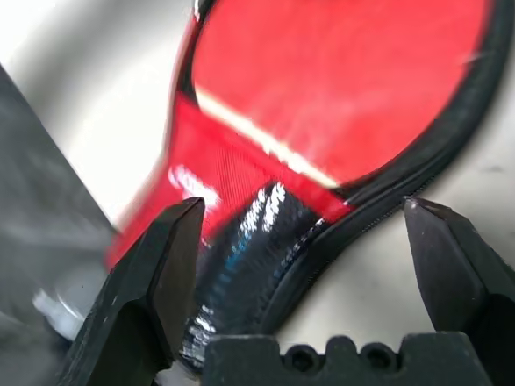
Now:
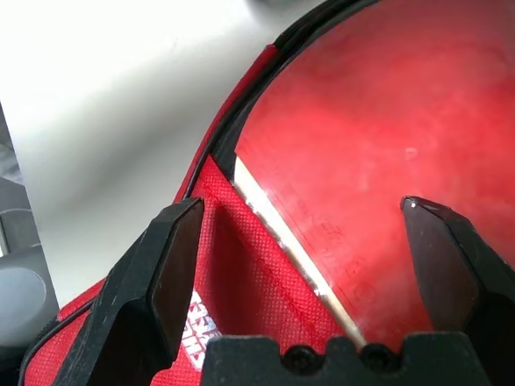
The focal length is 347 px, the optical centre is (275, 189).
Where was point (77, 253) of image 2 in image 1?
[139, 190]
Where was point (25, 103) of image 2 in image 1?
[80, 116]
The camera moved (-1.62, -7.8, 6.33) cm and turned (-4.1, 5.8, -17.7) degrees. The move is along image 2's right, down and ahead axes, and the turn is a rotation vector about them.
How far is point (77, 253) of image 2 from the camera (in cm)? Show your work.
Match in image 1: (139, 190)
Lens distortion: small
Corrected for the turn = (139, 190) rotated by (4.1, -5.8, 17.7) degrees = (107, 116)
Disparity in y = 116 - 253 = -137 px
Pixels from centre = 116 - 189 = -73 px
Depth = (focal length * move down - pixels from centre * move ahead) / disparity = (347 * (-7.8) - (-73) * 6.33) / (-137) = (-2706.6 - (-462.09)) / (-137) = -2244.51 / (-137) = 16.4 cm
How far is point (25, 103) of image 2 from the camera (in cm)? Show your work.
Match in image 1: (80, 116)
Lens distortion: small
Corrected for the turn = (80, 116) rotated by (4.1, -5.8, 17.7) degrees = (65, 18)
Disparity in y = 18 - 103 = -85 px
Pixels from centre = 18 - 189 = -171 px
Depth = (focal length * move down - pixels from centre * move ahead) / disparity = (347 * (-7.8) - (-171) * 6.33) / (-85) = (-2706.6 - (-1082.43)) / (-85) = -1624.17 / (-85) = 19.1 cm
